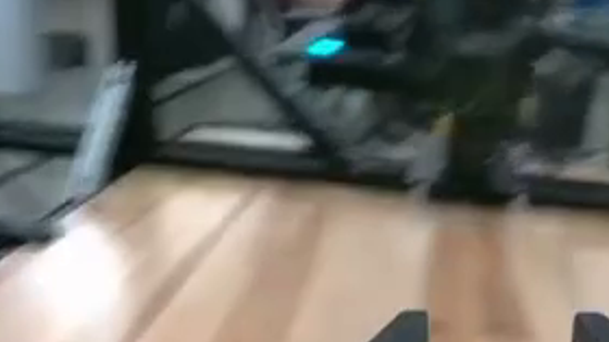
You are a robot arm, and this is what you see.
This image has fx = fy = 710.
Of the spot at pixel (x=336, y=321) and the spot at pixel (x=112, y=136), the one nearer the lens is the spot at pixel (x=336, y=321).
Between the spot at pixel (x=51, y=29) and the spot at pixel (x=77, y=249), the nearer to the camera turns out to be the spot at pixel (x=77, y=249).
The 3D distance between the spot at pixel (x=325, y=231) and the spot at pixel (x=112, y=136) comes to 24.8 cm.
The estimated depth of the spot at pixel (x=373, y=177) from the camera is 75.5 cm.
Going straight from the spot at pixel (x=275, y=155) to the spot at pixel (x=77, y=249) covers 26.5 cm.
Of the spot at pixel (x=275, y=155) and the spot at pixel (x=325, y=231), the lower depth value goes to the spot at pixel (x=325, y=231).
